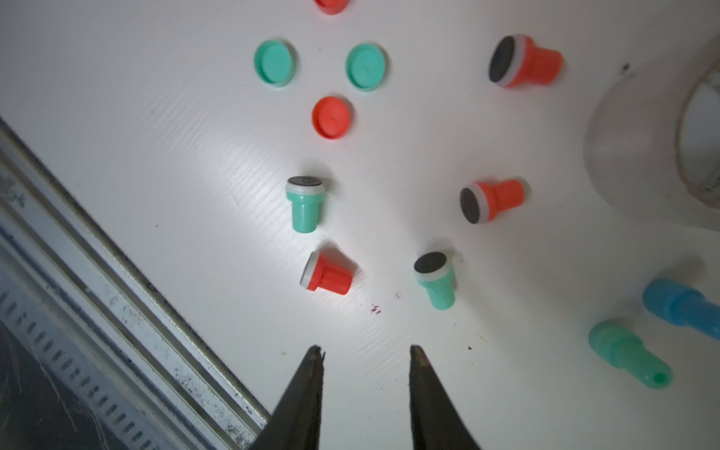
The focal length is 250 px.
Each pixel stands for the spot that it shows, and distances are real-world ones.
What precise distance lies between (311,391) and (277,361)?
0.551 feet

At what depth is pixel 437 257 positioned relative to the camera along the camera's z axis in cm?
17.7

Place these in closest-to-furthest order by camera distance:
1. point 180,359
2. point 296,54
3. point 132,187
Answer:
1. point 296,54
2. point 132,187
3. point 180,359

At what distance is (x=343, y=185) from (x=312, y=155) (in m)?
0.030

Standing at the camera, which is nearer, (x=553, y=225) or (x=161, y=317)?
(x=553, y=225)

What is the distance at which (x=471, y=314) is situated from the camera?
195 mm

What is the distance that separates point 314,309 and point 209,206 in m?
0.113

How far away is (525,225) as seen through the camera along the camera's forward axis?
181 mm

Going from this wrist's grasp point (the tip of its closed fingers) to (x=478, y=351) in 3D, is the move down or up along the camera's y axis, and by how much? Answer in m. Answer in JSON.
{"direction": "down", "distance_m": 0.046}

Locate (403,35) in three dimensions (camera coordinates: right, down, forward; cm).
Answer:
(2.5, -11.5, 16.8)

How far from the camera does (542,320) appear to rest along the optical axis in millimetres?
192

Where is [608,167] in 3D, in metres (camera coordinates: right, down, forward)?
(0.156, -0.032, 0.162)

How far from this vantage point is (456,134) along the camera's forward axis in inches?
6.89

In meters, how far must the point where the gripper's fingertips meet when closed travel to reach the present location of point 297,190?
0.109

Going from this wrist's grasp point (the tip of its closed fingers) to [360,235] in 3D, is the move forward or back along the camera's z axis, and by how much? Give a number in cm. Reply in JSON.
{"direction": "forward", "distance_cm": 9.7}

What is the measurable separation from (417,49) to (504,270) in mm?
158

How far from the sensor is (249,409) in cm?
22.4

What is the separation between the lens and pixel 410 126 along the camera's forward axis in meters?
0.177

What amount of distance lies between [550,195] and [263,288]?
0.225 meters

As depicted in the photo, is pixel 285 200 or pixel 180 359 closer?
pixel 285 200

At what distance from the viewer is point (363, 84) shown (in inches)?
6.83

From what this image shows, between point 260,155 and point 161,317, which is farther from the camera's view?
point 161,317

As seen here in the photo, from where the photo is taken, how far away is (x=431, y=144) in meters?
0.177

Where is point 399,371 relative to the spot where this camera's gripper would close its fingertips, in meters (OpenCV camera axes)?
(0.027, 0.066, 0.113)

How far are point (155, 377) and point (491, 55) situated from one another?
1.195 feet

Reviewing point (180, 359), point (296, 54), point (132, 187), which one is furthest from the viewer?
point (180, 359)

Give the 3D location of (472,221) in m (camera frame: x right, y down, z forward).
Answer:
(0.071, 0.000, 0.170)
